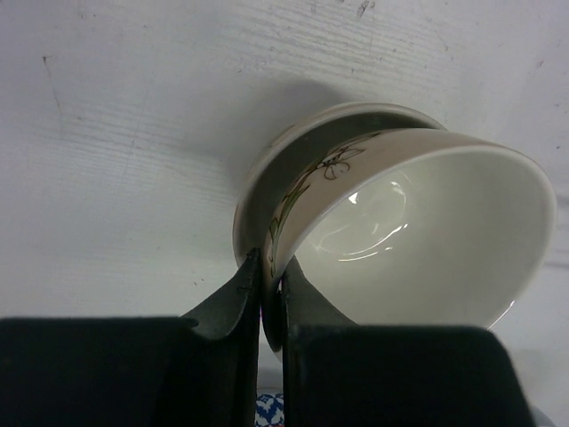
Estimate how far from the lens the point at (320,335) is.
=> 3.8 centimetres
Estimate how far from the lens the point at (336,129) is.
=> 19.0 centimetres
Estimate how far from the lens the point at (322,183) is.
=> 12.1 centimetres
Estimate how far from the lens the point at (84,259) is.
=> 21.0 centimetres
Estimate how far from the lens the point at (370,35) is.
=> 18.1 centimetres
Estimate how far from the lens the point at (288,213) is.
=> 12.5 centimetres
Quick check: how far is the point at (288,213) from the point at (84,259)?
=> 15.4 centimetres
